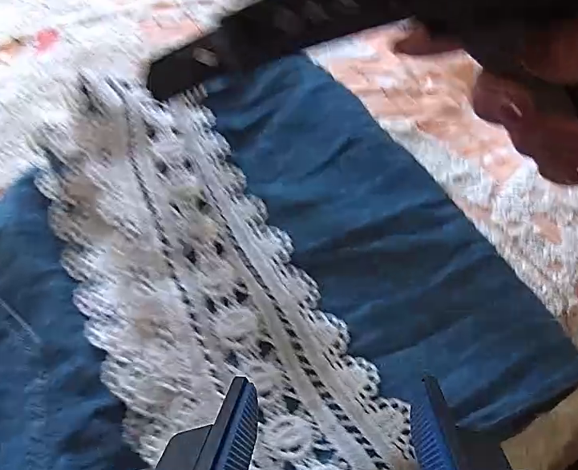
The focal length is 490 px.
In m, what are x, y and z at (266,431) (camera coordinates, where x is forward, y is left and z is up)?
(0.147, 0.008, -0.062)

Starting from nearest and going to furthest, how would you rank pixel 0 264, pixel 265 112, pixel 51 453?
pixel 51 453 < pixel 0 264 < pixel 265 112

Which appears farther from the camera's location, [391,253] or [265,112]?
[265,112]

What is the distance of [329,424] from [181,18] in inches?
12.51

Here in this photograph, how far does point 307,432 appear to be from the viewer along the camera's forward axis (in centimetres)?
14.8

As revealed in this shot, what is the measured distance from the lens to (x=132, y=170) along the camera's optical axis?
0.198 metres

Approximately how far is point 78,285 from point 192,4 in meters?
0.285

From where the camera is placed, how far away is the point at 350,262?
0.188m

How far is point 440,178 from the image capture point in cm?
26.6

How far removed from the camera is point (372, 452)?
14.6cm

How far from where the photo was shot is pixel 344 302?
6.94 inches

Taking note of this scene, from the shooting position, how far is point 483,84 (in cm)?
14.5

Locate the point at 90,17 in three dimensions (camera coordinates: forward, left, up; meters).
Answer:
(0.335, 0.155, 0.170)

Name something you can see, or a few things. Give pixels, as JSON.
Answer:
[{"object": "white lace hem", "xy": [212, 276]}]

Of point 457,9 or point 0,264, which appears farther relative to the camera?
point 0,264

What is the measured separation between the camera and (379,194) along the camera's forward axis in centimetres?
21.3

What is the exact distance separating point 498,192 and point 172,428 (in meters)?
0.216

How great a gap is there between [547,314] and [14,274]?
21.3 centimetres
